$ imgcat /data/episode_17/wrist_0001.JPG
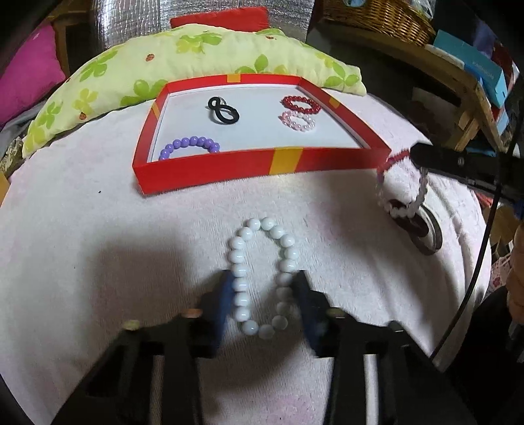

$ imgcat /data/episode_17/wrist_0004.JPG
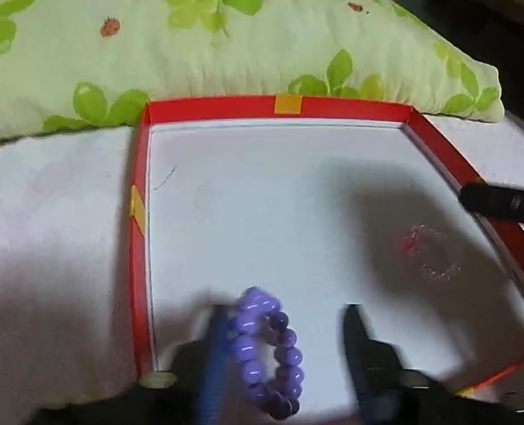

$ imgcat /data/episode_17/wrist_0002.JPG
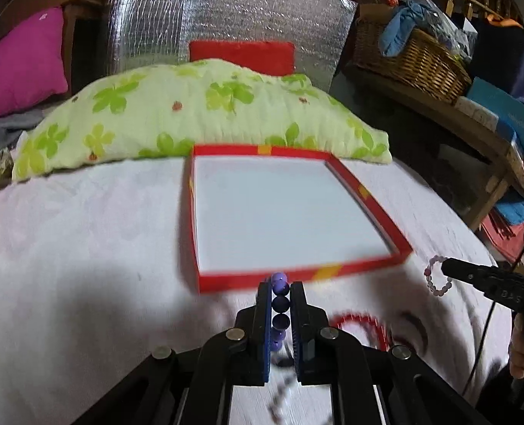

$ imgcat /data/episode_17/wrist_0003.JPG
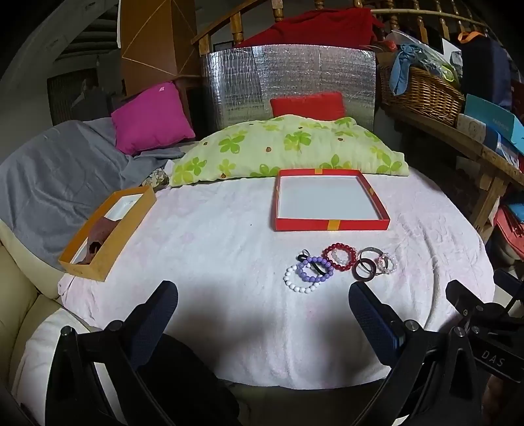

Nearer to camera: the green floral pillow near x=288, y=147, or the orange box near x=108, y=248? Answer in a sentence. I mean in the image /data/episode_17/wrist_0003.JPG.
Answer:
The orange box is in front.
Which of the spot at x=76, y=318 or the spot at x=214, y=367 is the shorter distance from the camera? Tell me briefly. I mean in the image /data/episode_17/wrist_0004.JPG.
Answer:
Going with the spot at x=214, y=367.
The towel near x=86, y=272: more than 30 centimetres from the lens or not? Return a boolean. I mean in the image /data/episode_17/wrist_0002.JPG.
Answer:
False
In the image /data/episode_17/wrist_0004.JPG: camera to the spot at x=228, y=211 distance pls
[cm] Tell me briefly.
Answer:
Roughly 23 centimetres from the viewpoint.
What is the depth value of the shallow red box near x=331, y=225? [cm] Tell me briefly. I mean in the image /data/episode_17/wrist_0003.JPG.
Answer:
Estimated at 41 centimetres.
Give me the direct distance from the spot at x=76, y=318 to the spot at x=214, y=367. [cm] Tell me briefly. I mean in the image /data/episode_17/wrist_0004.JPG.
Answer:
11 centimetres
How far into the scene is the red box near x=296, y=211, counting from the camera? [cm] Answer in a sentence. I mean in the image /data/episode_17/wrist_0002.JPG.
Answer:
It's roughly 32 centimetres from the lens.
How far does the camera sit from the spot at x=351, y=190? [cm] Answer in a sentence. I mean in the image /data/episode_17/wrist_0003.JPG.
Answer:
The camera is 54 centimetres from the spot at x=351, y=190.
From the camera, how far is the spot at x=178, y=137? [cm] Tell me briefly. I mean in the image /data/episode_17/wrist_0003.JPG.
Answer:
82 centimetres.
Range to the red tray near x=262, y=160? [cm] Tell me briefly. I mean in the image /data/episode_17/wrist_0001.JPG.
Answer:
Close to 16 centimetres.
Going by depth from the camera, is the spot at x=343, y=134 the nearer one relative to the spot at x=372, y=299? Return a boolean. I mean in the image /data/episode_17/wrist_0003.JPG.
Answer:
False
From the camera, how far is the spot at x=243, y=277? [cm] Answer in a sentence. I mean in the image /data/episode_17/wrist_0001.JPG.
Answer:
I'd say 12 centimetres.
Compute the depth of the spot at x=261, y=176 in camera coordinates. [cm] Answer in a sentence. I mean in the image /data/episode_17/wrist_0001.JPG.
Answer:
It's about 17 centimetres away.
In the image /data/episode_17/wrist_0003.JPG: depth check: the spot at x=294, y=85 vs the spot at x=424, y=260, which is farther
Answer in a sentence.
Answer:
That's the spot at x=294, y=85.
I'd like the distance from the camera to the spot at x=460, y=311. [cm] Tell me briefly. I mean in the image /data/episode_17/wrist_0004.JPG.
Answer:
Looks like 19 centimetres.
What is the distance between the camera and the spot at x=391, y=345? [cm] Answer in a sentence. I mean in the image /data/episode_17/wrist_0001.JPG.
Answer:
The camera is 5 centimetres from the spot at x=391, y=345.
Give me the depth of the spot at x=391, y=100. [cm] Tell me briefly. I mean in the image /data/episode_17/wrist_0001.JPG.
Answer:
66 centimetres from the camera.
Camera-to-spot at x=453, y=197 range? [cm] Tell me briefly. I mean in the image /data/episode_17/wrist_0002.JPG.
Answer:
70 centimetres.
